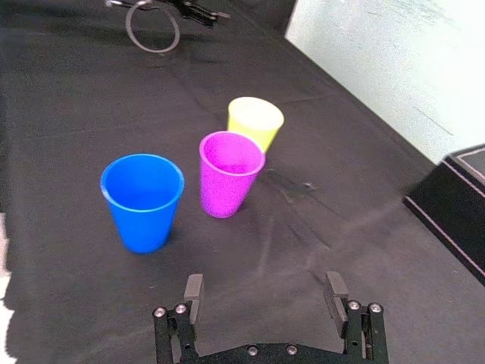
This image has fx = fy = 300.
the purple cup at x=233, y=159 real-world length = 4 in.
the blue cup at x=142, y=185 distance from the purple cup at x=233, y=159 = 4 in.
